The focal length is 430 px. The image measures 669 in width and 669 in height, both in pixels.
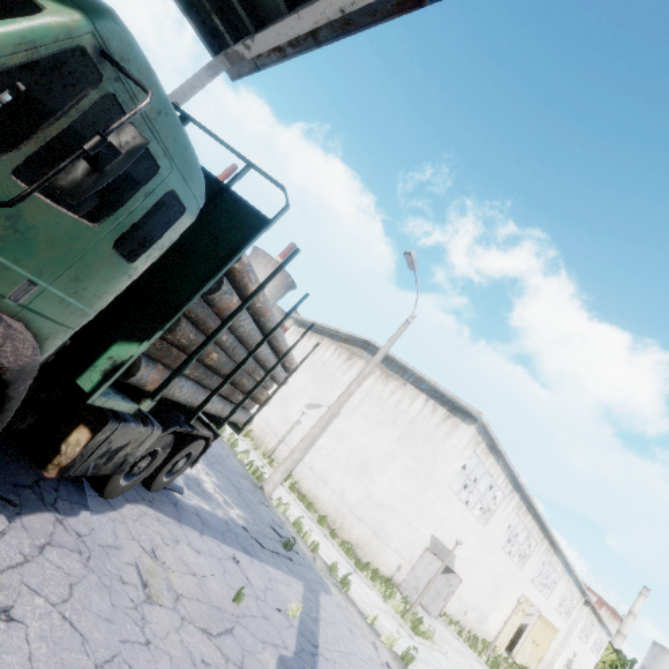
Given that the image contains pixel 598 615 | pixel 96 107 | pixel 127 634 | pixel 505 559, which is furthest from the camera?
pixel 598 615

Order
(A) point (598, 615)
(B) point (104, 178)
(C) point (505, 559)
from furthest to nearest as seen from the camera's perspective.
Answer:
(A) point (598, 615) > (C) point (505, 559) > (B) point (104, 178)

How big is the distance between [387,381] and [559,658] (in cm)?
3598

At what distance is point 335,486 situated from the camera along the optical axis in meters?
21.0

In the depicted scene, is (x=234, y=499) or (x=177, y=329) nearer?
(x=177, y=329)

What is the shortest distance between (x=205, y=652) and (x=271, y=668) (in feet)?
4.31

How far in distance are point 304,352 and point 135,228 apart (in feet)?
81.0

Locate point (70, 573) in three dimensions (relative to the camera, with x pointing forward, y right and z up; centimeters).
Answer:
(467, -275, -250)

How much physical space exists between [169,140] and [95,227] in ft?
2.59

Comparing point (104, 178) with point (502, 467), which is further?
point (502, 467)

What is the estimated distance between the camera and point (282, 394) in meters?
27.5

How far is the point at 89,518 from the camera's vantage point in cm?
585

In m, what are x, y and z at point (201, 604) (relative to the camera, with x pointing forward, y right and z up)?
(6.09, -1.81, -3.72)

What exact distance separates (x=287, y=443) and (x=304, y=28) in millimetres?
20743

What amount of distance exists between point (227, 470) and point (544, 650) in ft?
108

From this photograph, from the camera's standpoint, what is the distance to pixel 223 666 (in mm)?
5255

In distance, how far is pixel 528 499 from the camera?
24851 mm

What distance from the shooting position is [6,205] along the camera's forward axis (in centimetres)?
205

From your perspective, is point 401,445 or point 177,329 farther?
point 401,445

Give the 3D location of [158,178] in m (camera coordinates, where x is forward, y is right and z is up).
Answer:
(3.17, -1.27, 1.13)

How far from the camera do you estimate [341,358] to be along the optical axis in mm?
26704

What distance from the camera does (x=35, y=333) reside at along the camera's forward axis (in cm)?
321

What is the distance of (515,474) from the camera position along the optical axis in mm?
22252
